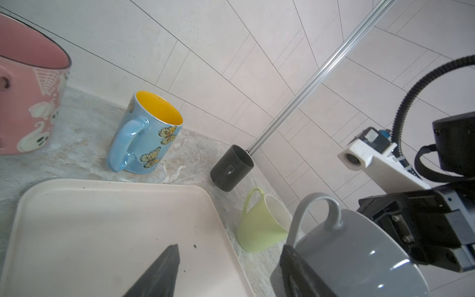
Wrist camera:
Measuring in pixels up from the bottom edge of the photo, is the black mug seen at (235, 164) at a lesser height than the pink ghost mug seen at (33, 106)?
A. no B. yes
B.
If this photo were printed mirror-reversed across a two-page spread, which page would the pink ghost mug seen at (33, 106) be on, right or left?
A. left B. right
B.
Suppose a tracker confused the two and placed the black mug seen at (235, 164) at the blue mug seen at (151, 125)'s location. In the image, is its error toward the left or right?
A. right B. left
B.
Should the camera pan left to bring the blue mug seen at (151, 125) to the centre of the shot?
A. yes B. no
A.
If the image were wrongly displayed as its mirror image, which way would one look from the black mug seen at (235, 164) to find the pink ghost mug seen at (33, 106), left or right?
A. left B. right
B.
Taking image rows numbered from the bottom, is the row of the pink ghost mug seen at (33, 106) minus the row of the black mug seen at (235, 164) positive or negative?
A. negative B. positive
B.
